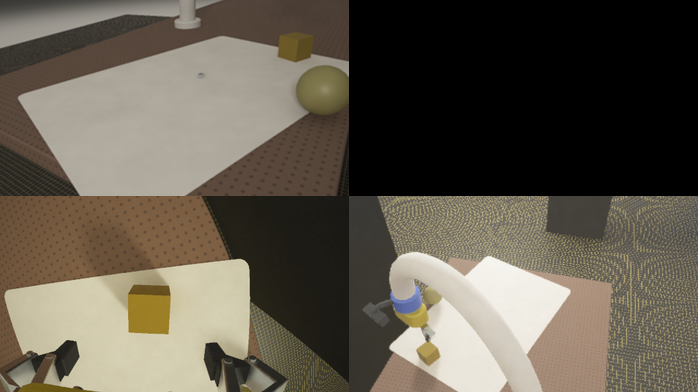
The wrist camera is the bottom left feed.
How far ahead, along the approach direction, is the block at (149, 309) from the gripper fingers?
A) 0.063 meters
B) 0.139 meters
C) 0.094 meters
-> C) 0.094 meters
